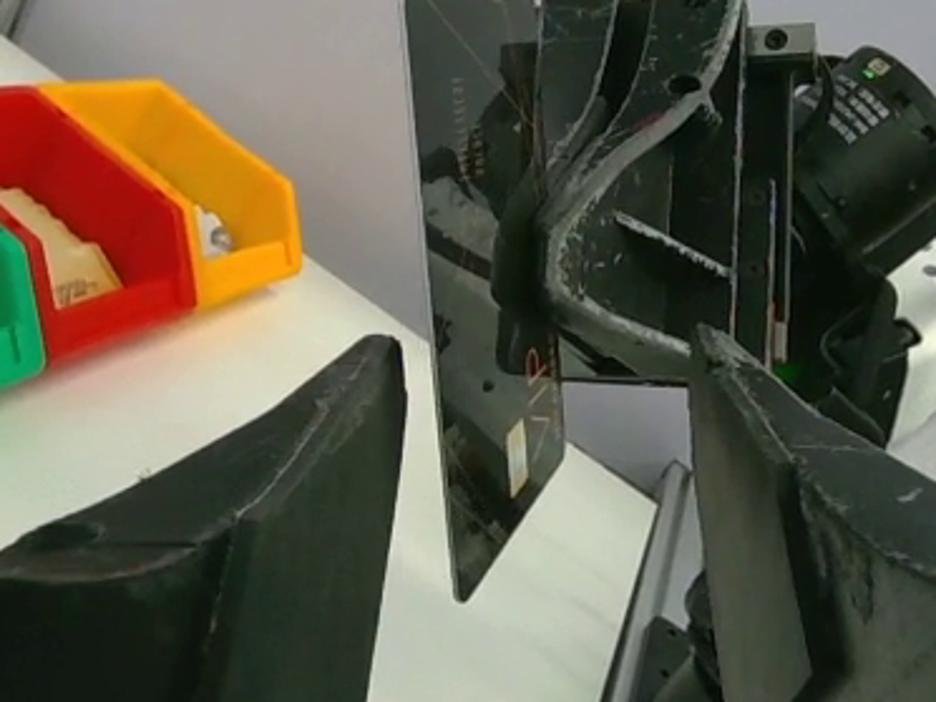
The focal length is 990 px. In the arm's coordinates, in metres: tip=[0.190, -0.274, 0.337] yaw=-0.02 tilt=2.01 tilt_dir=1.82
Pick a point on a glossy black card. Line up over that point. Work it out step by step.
Glossy black card: pixel (486, 366)
Spot straight below the gripper: (485, 446)
Offset right in the image: about -0.005 m
Offset up in the image: about 0.010 m
Image right, in the arm's axes = (cos(yaw), sin(yaw)) = (cos(-0.02), sin(-0.02)) = (1.000, -0.020)
Image up, in the arm's axes = (-sin(yaw), cos(yaw)) = (0.020, 1.000)
Move = offset right * image right + offset up * image up = -0.005 * (1.000, -0.020) + 0.010 * (0.020, 1.000) = (-0.005, 0.010) m
Goal = tip + move = (0.190, -0.274) + (-0.005, 0.010) = (0.185, -0.264) m
Length of the move = sqrt((-0.005)^2 + 0.010^2) = 0.011 m
Lined up to begin with (within 0.02 m)? 0.011 < 0.02, so yes
